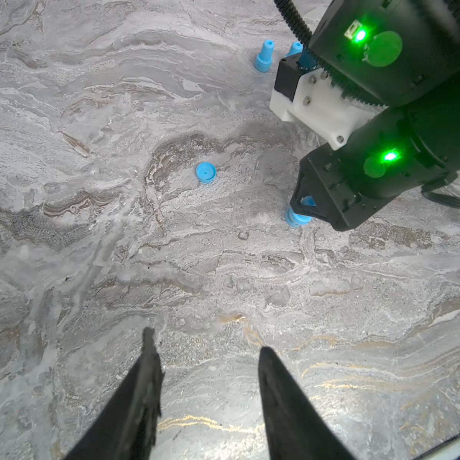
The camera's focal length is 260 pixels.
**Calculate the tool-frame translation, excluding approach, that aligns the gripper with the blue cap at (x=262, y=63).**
Right 0.086 meters / up 0.107 meters.

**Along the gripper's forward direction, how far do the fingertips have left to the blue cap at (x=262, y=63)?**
Around 0.415 meters.

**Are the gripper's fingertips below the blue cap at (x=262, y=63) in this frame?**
Yes.

